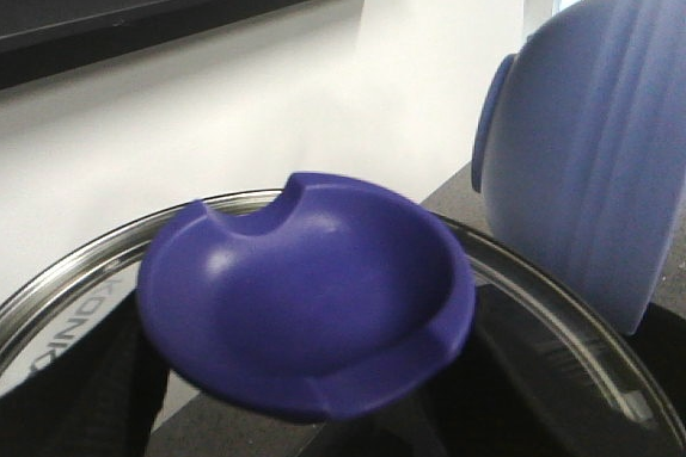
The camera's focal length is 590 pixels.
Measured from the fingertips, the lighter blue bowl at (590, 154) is 0.144 metres away.
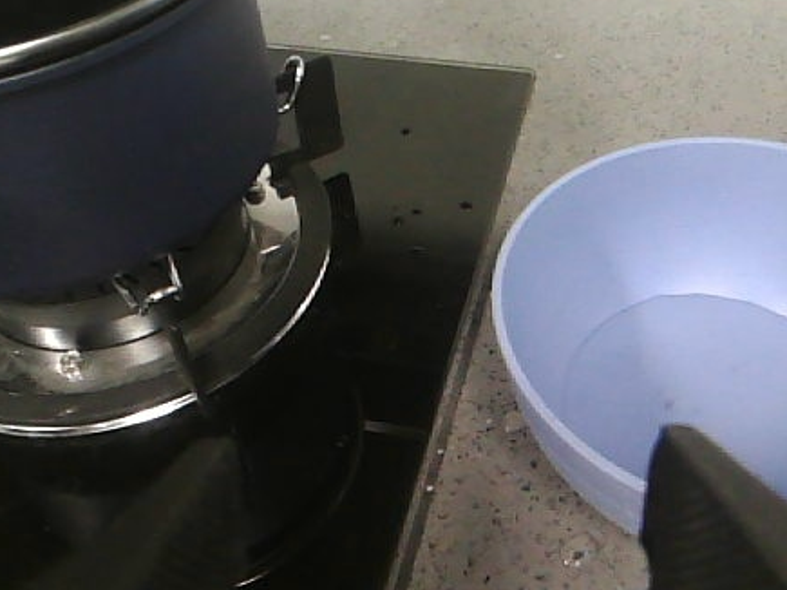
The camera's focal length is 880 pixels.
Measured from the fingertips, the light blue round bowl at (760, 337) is 0.239 metres away.
